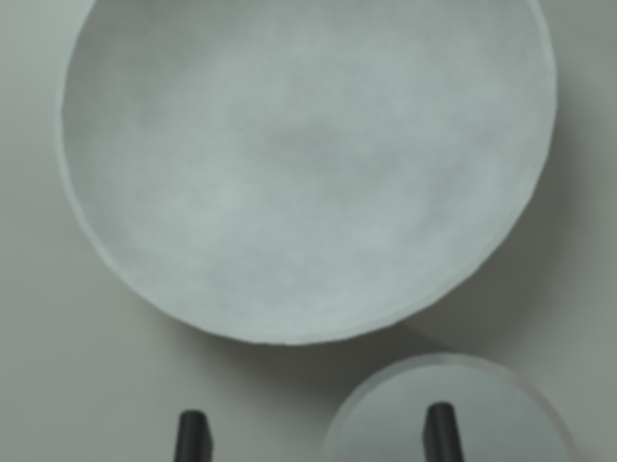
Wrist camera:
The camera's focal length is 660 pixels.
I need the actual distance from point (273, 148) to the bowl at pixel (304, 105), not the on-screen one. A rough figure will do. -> ~22 mm
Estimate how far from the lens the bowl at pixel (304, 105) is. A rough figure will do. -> ~275 mm
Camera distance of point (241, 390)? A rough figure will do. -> ~254 mm
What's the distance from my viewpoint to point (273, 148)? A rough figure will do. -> ~272 mm
